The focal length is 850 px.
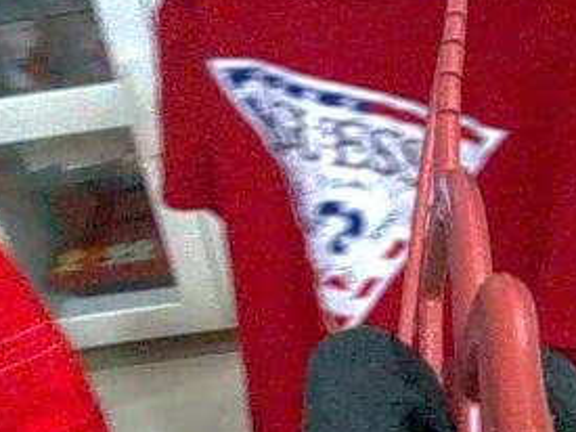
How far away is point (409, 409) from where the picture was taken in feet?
0.234

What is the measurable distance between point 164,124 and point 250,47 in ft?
0.467

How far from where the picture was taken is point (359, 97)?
1.870ft

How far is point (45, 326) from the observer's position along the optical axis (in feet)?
1.633

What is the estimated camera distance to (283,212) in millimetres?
692

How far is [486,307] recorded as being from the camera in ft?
0.273

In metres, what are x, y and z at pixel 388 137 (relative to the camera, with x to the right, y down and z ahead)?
(0.066, -0.051, 0.566)

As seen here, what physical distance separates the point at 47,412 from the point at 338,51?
28.8cm

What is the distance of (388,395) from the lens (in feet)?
0.240

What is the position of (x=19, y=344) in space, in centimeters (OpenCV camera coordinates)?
(-15.0, 7.4, 49.1)

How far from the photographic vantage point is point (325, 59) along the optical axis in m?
0.578

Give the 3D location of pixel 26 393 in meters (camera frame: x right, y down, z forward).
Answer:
(-0.148, 0.101, 0.491)

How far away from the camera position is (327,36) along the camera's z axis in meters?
0.569

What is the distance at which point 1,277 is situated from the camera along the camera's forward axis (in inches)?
19.17

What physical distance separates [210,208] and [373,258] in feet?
0.606
